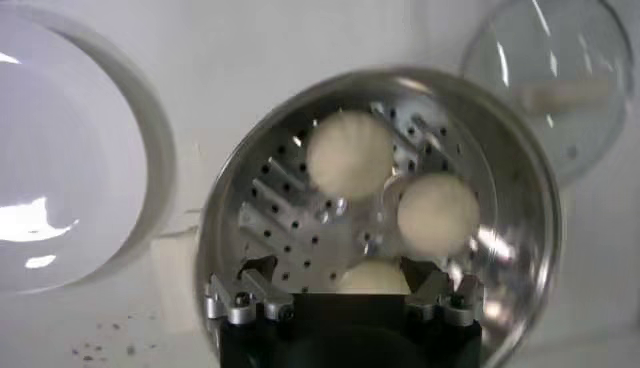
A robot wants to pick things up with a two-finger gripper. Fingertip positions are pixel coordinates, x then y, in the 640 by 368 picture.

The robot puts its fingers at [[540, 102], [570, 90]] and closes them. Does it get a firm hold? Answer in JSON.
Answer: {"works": false, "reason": "too_narrow"}

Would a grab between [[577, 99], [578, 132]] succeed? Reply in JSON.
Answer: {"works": false, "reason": "finger_hits_object"}

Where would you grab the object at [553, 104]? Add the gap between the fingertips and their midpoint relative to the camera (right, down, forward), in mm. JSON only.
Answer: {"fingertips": [[552, 76], [558, 115]], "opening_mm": 54, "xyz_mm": [311, -120, 435]}

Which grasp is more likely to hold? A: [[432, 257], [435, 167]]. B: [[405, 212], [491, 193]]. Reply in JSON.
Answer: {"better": "A", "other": "slips"}

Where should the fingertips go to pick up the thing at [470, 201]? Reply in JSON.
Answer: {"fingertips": [[409, 252], [459, 172]]}

